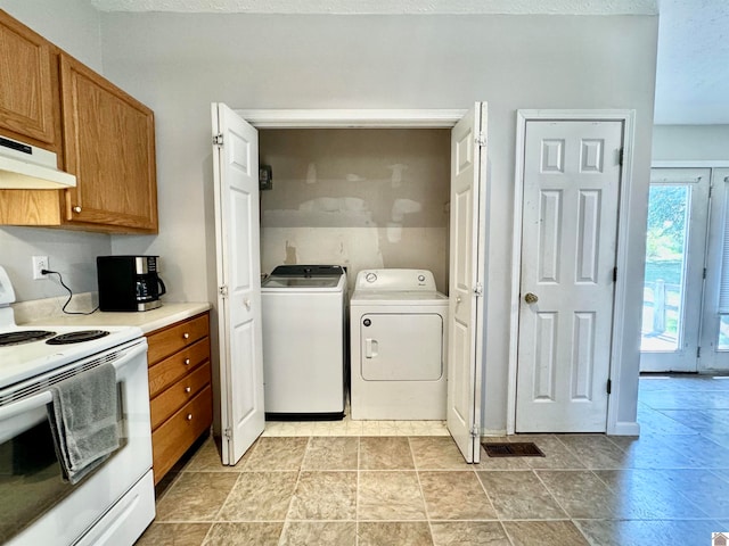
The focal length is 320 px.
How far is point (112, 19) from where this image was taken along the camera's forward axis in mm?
2043

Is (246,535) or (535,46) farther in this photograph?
(535,46)

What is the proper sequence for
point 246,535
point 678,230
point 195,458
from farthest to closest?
point 678,230 > point 195,458 > point 246,535

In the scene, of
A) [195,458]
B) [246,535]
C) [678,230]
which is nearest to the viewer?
[246,535]

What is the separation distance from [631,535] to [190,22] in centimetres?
363

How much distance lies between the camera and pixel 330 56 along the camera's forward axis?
6.81 feet

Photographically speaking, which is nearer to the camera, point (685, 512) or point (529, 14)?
point (685, 512)

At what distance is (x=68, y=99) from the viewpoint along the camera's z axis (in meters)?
1.50

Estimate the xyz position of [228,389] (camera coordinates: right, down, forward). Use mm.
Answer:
(-786, 674, 1871)

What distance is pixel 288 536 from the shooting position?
4.70 feet

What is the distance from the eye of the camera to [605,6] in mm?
2004

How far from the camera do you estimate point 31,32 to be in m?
1.35

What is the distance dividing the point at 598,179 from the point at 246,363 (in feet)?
8.36

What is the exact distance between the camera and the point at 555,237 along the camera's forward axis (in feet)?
7.06

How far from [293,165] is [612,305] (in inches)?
108

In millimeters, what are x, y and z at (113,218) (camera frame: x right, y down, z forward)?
(-1366, -294, 1763)

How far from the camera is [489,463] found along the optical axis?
1929 millimetres

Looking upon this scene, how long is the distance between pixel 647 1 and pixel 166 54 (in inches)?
118

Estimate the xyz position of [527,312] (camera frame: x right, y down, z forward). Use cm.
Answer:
(110, 26, 218)

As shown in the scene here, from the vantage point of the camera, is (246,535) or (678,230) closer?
(246,535)

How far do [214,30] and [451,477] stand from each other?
306 cm

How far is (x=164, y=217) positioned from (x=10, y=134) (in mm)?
884

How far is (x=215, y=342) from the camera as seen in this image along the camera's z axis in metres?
2.21
